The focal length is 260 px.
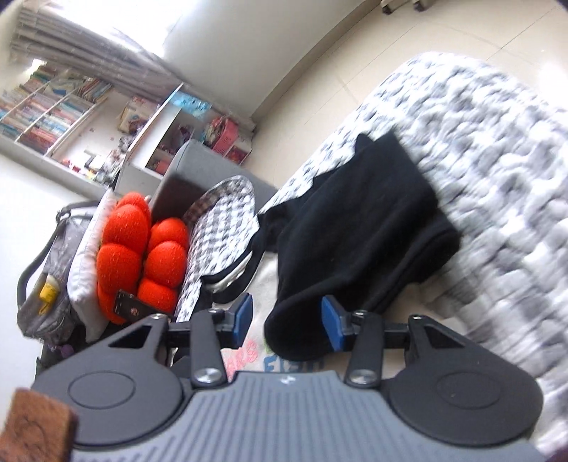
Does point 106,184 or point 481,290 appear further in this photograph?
point 106,184

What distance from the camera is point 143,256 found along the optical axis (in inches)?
25.69

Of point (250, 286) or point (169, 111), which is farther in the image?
point (169, 111)

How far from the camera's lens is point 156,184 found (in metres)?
1.205

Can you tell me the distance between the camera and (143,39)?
138.4 cm

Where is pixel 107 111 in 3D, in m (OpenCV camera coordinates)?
(-1.420, -0.986, 1.579)

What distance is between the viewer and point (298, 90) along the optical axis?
1.681 m

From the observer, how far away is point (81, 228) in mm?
661

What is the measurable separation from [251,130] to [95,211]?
1.556 meters

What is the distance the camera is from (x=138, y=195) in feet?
2.224

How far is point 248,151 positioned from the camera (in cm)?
192.6

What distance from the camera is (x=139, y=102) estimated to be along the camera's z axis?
1.618 meters

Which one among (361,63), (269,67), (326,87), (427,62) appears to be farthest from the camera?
(269,67)

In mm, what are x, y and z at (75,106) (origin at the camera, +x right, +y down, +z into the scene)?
(-1467, -899, 1233)

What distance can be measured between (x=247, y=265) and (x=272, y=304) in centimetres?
7.6

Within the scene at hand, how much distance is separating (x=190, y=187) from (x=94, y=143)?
1405 millimetres

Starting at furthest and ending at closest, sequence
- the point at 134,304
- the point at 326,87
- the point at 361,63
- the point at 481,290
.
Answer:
the point at 326,87 → the point at 361,63 → the point at 134,304 → the point at 481,290

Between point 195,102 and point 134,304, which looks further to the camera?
point 195,102

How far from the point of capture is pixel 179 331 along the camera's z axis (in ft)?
0.285

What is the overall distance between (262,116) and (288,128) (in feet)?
2.019

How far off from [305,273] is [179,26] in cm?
211.9

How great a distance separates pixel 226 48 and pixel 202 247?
5.658ft

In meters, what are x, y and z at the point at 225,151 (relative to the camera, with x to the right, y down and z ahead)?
(-0.452, -0.627, 1.879)
